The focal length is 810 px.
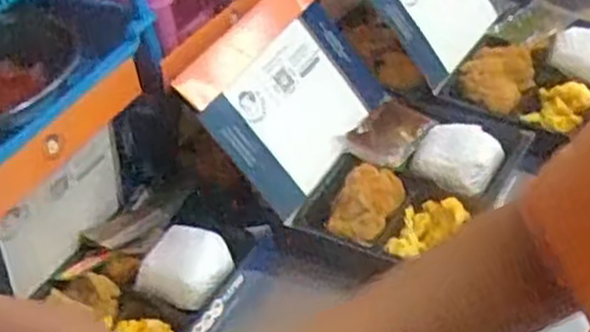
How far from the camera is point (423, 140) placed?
82.9 centimetres

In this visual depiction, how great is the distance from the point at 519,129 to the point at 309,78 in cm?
22.8

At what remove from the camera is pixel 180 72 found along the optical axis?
733 mm

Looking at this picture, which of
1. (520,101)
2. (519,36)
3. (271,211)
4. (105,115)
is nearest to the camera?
(105,115)

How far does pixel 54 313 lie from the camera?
380 millimetres

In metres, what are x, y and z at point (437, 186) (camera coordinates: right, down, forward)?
(0.141, 0.020, 0.794)

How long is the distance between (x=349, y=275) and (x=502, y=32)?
1.356 feet

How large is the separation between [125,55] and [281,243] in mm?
228

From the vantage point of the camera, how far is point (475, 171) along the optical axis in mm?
802

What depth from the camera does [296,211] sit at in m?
0.780

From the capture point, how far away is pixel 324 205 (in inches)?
30.55

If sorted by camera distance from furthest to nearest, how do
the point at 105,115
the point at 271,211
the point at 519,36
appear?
the point at 519,36, the point at 271,211, the point at 105,115

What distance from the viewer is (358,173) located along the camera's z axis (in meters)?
0.790

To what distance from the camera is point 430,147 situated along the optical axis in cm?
82.0

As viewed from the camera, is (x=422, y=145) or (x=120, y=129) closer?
(x=120, y=129)

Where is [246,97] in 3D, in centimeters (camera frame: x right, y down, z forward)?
(-4.7, -6.6, 77.9)

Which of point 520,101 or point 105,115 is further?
point 520,101

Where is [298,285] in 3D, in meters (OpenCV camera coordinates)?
(0.003, 0.108, 0.737)

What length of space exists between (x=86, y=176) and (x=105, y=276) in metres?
0.094

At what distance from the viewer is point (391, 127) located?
848 millimetres

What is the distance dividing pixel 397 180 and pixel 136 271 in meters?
0.264

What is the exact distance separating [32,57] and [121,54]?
4.12 inches
